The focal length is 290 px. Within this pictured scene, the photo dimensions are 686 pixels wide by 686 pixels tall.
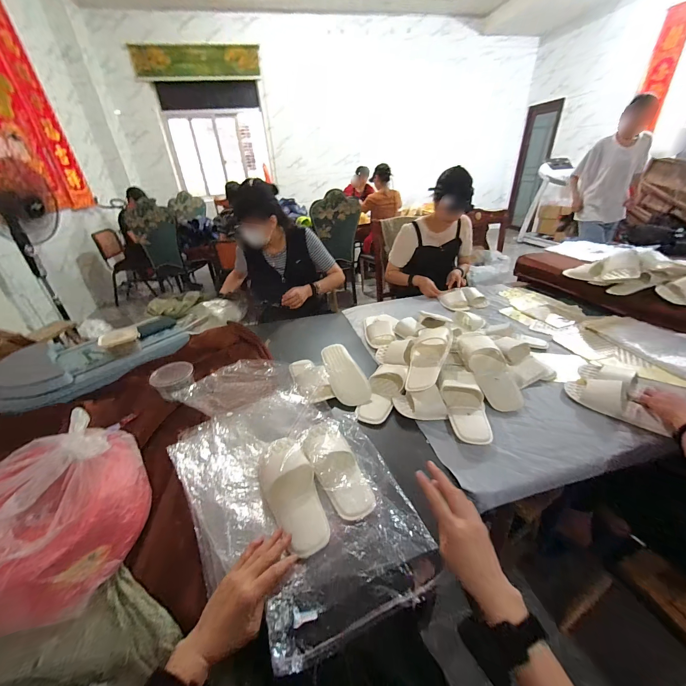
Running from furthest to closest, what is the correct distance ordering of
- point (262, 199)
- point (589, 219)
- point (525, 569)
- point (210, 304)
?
1. point (589, 219)
2. point (210, 304)
3. point (262, 199)
4. point (525, 569)

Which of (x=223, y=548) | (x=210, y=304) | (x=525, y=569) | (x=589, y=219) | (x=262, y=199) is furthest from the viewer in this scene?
(x=589, y=219)

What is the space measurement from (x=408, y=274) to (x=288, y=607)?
4.240ft

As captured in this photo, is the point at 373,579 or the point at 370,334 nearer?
the point at 373,579

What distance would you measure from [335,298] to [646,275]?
4.523ft

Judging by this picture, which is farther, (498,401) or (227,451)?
(498,401)

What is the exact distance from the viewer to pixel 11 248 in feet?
5.82

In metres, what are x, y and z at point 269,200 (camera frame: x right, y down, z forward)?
(-0.310, -0.598, 1.225)

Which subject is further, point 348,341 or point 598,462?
point 348,341

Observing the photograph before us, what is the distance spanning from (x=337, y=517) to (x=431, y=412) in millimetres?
333

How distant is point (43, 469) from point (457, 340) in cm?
95.8

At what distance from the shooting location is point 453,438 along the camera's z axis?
694 mm

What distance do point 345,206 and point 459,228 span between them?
3.378ft

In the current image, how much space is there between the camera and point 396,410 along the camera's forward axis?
2.483 feet

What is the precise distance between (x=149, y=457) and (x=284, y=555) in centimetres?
39.3

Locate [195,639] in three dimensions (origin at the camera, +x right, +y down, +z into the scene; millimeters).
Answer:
(-200, 402, 397)

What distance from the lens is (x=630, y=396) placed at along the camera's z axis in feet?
2.37

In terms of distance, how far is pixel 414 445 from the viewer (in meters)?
0.69

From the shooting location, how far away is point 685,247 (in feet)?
4.02

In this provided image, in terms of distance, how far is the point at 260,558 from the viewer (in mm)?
462

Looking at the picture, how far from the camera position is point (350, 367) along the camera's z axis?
85.1cm

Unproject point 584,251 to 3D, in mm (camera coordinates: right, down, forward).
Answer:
(1143, -435, 1387)

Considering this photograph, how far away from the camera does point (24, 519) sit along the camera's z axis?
446mm
